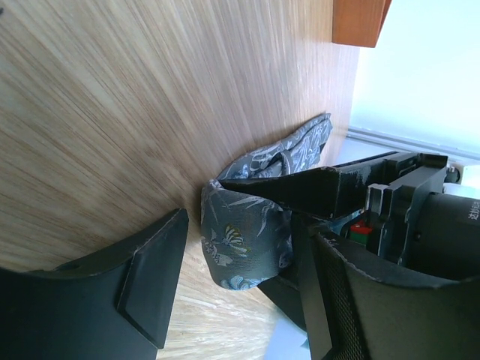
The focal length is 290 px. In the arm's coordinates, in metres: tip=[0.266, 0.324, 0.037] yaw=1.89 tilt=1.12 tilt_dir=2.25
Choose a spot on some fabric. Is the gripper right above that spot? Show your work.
Fabric: at (245, 228)
Going straight down, the gripper lands at: (193, 200)
Error right in the image ~ -0.012 m (as if seen from straight overhead; perspective puts the point's pixel right of the landing spot)
Error up in the image ~ 0.005 m (as if seen from straight overhead; perspective puts the point's pixel below the landing spot)
Image right, in the arm's axes = (cos(yaw), sin(yaw)) = (cos(1.89), sin(1.89)) = (-0.314, 0.949)
Image up, in the arm's axes = (-sin(yaw), cos(yaw)) = (-0.949, -0.314)
Move = error right * image right + error up * image up = -0.012 * (-0.314, 0.949) + 0.005 * (-0.949, -0.314) = (-0.001, -0.013) m
Goal = tip + move = (0.266, 0.324) + (-0.001, -0.013) = (0.265, 0.311) m
Length of the move = sqrt((-0.001)**2 + (-0.013)**2) = 0.013 m
Lined up (within 0.02 m)? 0.013 < 0.02, so yes
